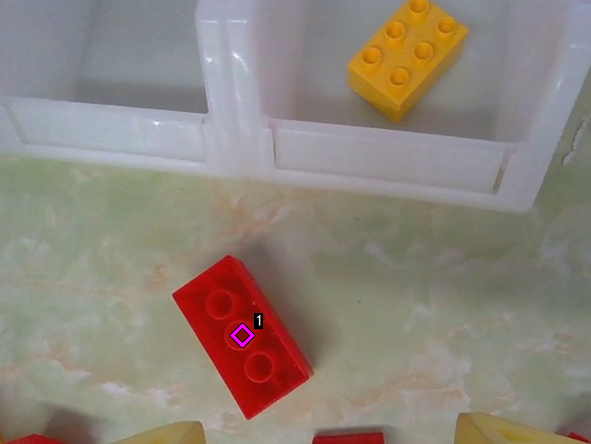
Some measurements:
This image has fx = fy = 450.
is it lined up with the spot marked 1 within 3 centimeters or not no
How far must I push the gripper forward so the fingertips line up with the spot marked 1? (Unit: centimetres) 9.5 centimeters
